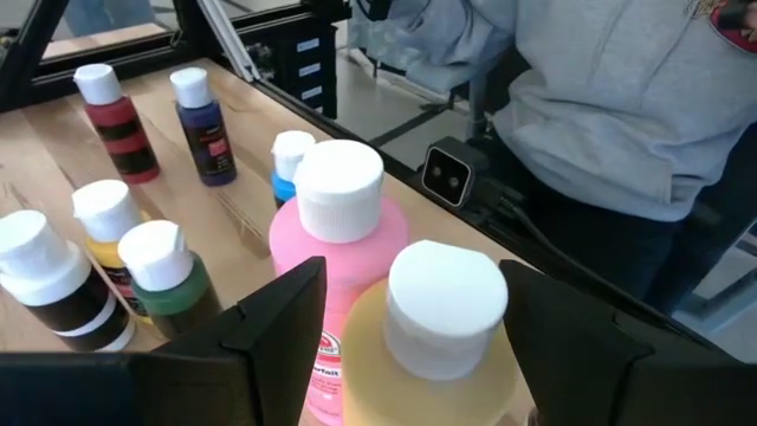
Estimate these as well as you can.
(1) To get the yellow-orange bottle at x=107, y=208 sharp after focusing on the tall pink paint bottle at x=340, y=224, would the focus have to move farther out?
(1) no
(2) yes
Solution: 2
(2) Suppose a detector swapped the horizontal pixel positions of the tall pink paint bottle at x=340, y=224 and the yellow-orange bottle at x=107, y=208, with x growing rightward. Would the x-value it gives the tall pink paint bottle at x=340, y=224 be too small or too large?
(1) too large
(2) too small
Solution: 2
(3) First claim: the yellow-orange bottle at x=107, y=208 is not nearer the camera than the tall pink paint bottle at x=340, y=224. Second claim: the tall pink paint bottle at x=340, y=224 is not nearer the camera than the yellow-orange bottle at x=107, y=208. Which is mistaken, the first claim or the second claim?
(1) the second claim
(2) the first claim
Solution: 1
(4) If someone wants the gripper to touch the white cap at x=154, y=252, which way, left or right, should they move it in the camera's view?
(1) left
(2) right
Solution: 1
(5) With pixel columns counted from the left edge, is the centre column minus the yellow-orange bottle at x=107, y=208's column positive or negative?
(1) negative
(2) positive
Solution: 2
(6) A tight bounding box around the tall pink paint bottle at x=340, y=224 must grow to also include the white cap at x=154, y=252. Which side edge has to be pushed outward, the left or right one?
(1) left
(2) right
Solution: 1
